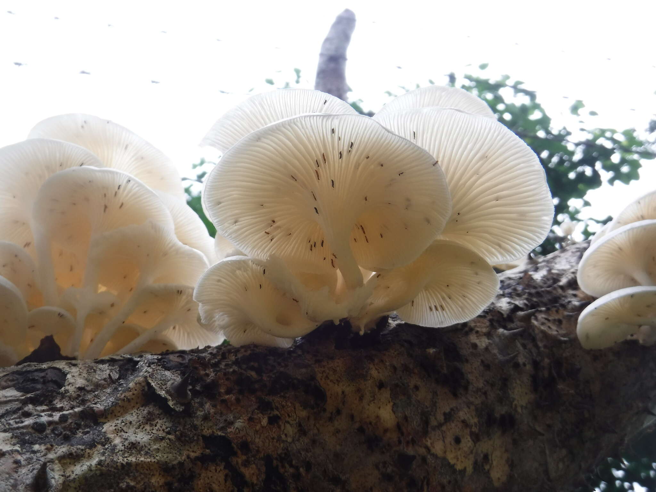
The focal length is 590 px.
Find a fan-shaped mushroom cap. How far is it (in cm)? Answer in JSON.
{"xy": [329, 195], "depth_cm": 20.9}
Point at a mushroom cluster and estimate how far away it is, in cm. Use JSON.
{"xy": [364, 212], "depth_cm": 22.0}
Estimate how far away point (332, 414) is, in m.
0.201
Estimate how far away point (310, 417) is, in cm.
19.7
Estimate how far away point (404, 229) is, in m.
0.216
